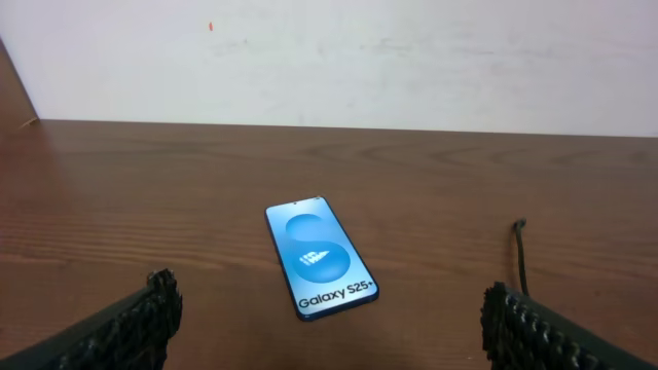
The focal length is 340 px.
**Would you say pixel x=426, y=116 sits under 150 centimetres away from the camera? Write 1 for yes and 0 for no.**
1

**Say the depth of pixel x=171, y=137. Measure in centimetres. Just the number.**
56

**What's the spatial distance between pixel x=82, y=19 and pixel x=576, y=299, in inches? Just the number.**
30

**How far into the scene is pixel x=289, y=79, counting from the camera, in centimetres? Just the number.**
57

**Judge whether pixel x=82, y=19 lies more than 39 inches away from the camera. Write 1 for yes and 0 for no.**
0

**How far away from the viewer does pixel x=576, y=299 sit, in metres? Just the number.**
0.30

